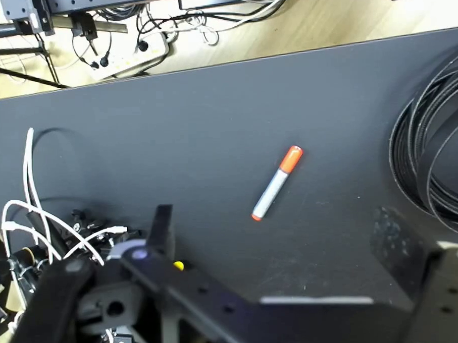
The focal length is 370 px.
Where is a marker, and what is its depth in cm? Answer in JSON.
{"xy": [295, 152], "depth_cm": 51.8}
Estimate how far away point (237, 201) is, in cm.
58.8
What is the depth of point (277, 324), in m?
0.077
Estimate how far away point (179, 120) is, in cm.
56.7
